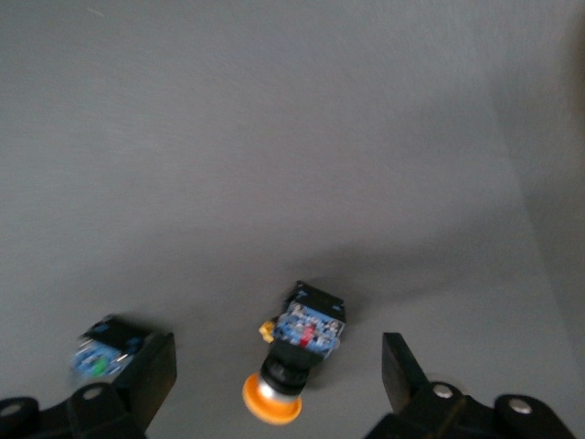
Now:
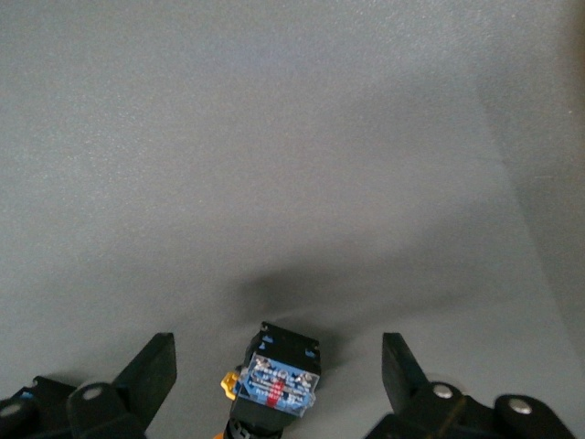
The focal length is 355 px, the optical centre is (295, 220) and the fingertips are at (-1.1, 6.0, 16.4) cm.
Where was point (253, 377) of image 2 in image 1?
[289, 321]
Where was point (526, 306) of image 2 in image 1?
[527, 296]
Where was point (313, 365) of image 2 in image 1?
[339, 315]
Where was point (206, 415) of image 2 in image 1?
[244, 357]
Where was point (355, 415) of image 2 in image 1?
[368, 376]
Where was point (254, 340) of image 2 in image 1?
[291, 293]
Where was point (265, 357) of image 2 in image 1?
[301, 304]
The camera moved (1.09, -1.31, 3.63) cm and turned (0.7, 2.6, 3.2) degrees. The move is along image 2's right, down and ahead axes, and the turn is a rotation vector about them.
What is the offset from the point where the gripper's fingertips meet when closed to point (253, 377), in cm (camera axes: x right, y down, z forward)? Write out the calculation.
In image 1: (289, 321)
Lens distortion: small
Corrected for the turn = (289, 321) rotated by (-0.7, -2.6, -3.2) degrees = (279, 326)
Shift in y = 326 - 377 = -51 px
Pixels from centre = 326 - 220 = 106 px
Depth = (focal length * move down - pixels from centre * move ahead) / shift = (355 * (-1.31) - 106 * 3.63) / (-51) = (-465.05 - 384.78) / (-51) = -849.83 / (-51) = 16.7 cm
Right of the camera = (x - centre x) * depth / focal length = (253 - 295) * 16.7 / 355 = -2.0 cm
Down from the camera = (y - centre y) * depth / focal length = (377 - 220) * 16.7 / 355 = 7.4 cm
From the fingertips = (right, down, depth) - fingertips = (-2.0, 7.4, 16.7) - (-1.1, 6.0, 16.4) = (-0.9, 1.4, 0.3) cm
Would closing now pinch that exact spot? maybe
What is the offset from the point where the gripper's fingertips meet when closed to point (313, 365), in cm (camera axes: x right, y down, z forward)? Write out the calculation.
In image 1: (339, 315)
Lens distortion: small
Corrected for the turn = (339, 315) rotated by (-0.7, -2.6, -3.2) degrees = (328, 317)
Shift in y = 317 - 365 = -48 px
Pixels from centre = 317 - 220 = 97 px
Depth = (focal length * move down - pixels from centre * move ahead) / shift = (355 * (-1.31) - 97 * 3.63) / (-48) = (-465.05 - 352.11) / (-48) = -817.16 / (-48) = 17.0 cm
Right of the camera = (x - centre x) * depth / focal length = (313 - 295) * 17.0 / 355 = 0.9 cm
Down from the camera = (y - centre y) * depth / focal length = (365 - 220) * 17.0 / 355 = 6.9 cm
From the fingertips = (right, down, depth) - fingertips = (0.9, 6.9, 17.0) - (-1.1, 6.0, 16.4) = (2.0, 0.9, 0.6) cm
Would closing now pinch that exact spot? maybe
